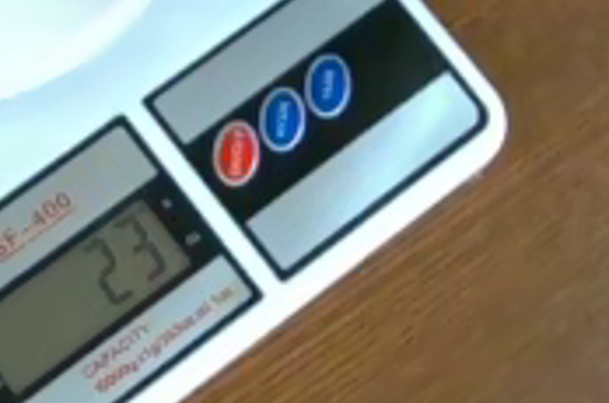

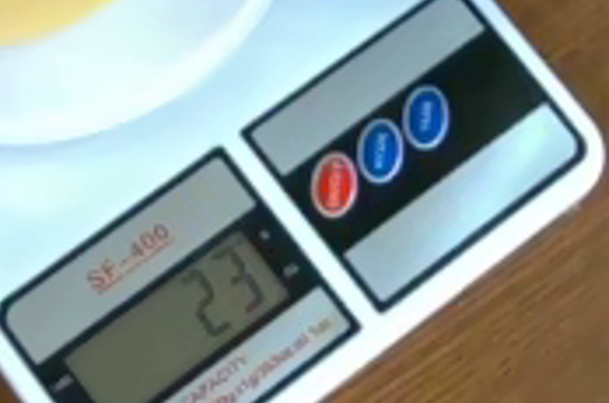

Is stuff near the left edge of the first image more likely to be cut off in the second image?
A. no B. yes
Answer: A.
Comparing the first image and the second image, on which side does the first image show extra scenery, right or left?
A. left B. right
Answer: B.
